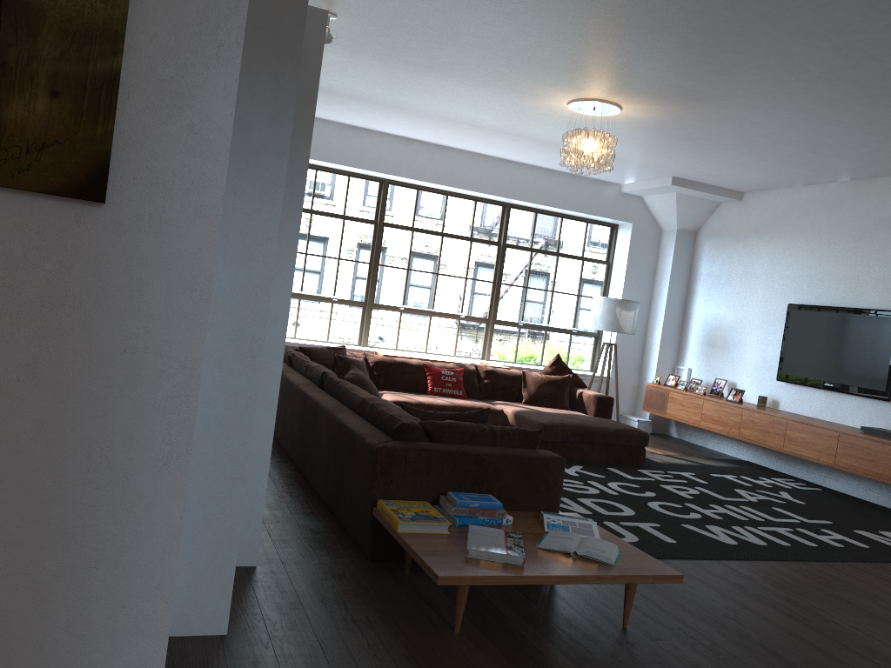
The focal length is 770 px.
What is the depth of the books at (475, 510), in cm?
360.4
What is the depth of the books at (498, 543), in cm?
320.5
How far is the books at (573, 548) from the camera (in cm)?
334.6
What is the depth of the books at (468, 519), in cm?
360.4
